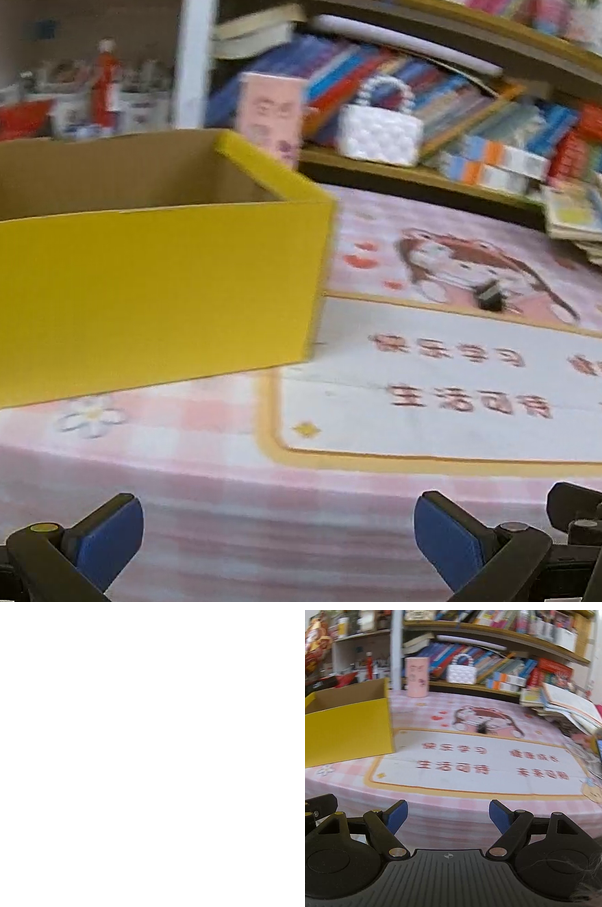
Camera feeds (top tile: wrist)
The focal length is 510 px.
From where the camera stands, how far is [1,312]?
0.792ft

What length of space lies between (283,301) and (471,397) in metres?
0.158

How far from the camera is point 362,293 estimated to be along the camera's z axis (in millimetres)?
475

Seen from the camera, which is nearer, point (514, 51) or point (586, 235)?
point (586, 235)

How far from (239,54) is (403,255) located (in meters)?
0.427

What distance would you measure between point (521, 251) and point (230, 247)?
1.790ft

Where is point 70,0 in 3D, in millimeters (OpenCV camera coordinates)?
(-475, -664, 880)

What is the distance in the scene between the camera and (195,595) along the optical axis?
0.985ft

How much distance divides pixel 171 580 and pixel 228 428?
11.5 centimetres

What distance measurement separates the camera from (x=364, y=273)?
20.18 inches

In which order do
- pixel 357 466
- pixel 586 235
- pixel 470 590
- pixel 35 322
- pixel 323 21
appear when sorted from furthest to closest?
1. pixel 323 21
2. pixel 586 235
3. pixel 357 466
4. pixel 35 322
5. pixel 470 590

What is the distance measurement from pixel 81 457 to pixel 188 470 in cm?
6.1

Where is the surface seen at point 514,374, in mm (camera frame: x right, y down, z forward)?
(178, 57, 398)

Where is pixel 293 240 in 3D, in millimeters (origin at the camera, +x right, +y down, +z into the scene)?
(-4, -36, 304)

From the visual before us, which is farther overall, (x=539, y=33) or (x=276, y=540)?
(x=539, y=33)

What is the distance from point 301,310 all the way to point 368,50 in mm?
627

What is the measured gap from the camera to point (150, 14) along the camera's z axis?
2.993 feet

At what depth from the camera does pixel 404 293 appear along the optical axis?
19.44 inches

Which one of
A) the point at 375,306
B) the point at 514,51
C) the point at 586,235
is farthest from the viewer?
the point at 514,51

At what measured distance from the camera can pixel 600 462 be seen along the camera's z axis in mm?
317

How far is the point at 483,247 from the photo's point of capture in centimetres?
67.3

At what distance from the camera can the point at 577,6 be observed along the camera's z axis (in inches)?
26.65

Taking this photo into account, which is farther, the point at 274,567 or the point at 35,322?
the point at 274,567
